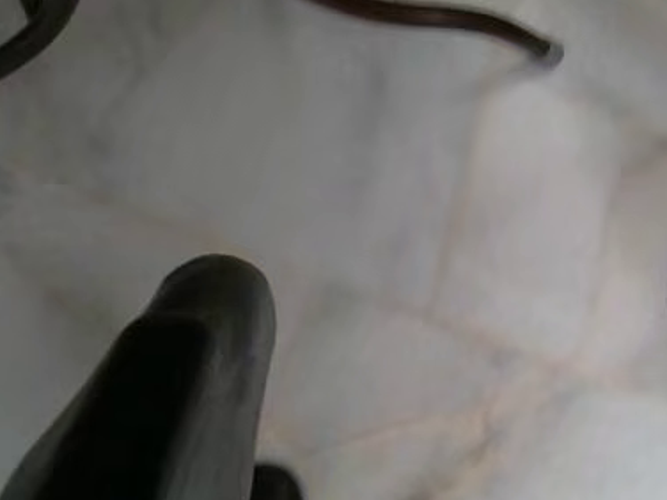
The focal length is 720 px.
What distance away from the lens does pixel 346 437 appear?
647 millimetres

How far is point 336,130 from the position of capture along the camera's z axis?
69.7cm

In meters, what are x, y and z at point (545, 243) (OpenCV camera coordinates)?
(0.204, -0.005, 0.673)

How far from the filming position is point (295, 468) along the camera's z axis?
0.644 meters

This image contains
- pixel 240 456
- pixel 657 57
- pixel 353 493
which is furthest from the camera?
pixel 657 57

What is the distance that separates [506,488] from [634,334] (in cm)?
18.9

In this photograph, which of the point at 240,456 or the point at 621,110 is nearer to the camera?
the point at 240,456

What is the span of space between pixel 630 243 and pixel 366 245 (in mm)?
256

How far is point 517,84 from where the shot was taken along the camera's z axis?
2.320ft

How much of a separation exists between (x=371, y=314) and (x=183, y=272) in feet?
1.901

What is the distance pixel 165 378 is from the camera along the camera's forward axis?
6.8 centimetres

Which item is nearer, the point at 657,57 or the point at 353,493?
the point at 353,493

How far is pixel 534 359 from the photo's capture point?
0.656 metres

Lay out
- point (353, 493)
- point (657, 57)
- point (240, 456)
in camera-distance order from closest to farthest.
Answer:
point (240, 456), point (353, 493), point (657, 57)

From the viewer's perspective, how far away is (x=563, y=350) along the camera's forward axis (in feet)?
2.153

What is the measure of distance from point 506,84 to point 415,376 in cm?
30.3

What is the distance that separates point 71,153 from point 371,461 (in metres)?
0.402

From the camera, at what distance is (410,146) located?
69.2 centimetres

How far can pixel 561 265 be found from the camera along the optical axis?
0.670m

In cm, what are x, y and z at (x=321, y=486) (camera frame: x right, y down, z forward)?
(-1.0, 21.2, 64.0)

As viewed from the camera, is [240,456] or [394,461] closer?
[240,456]

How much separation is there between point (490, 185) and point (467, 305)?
0.119m

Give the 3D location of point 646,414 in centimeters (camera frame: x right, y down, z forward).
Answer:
(29.3, 15.4, 64.5)
